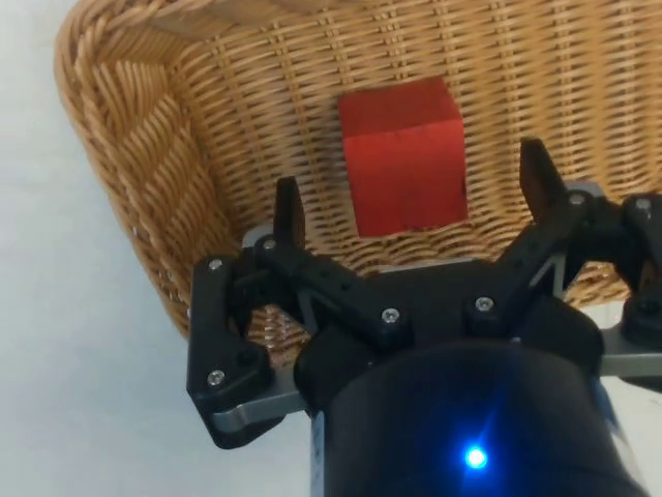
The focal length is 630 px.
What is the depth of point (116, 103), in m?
0.254
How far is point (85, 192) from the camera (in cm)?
33.6
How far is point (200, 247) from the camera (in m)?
0.310
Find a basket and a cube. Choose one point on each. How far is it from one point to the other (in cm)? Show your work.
Basket: pixel (124, 135), depth: about 26.3 cm
Cube: pixel (401, 155), depth: about 26.0 cm
Offset across the image: about 11.5 cm
Depth offset = 26.3 - 26.0 = 0.3 cm
Total distance = sqrt(offset across the image^2 + depth offset^2) = sqrt(11.5^2 + 0.3^2) = 11.5 cm
